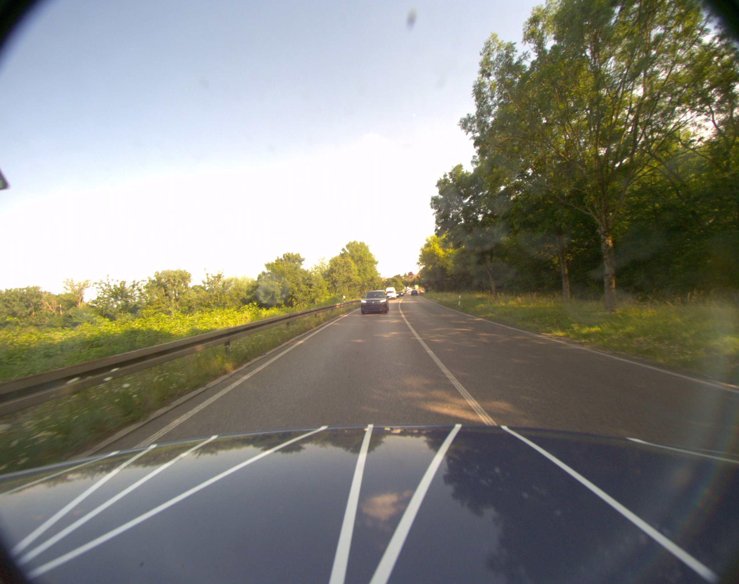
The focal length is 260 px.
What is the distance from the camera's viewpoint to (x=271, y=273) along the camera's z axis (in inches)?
1321

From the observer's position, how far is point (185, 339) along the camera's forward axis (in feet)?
27.7

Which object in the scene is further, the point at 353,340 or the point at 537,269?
the point at 537,269

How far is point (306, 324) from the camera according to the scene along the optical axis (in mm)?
11294

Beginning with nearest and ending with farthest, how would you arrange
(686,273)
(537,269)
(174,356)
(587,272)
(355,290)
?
(174,356) < (686,273) < (587,272) < (537,269) < (355,290)

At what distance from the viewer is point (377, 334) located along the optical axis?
1013cm

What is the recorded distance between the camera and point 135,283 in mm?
21554

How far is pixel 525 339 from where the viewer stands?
28.4 ft

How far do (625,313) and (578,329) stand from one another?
5150 mm

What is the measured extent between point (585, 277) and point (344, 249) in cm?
5010

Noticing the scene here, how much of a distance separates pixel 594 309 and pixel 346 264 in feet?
145

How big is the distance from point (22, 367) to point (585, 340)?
14621 mm

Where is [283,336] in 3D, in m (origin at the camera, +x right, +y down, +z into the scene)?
(-2.90, 1.38, 8.57)

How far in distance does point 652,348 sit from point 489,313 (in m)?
11.1

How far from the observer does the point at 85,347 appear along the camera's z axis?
7053 millimetres

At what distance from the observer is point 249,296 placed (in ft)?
104

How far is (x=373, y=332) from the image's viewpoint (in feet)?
34.2

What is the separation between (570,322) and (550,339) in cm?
183

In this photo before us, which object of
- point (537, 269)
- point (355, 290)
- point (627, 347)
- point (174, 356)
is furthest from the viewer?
point (355, 290)

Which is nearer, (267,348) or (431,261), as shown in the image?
(267,348)

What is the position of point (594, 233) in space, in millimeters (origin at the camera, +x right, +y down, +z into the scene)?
(18245, -5023, 21226)

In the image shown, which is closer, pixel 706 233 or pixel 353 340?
pixel 353 340

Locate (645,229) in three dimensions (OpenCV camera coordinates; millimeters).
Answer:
(22124, -5283, 20935)
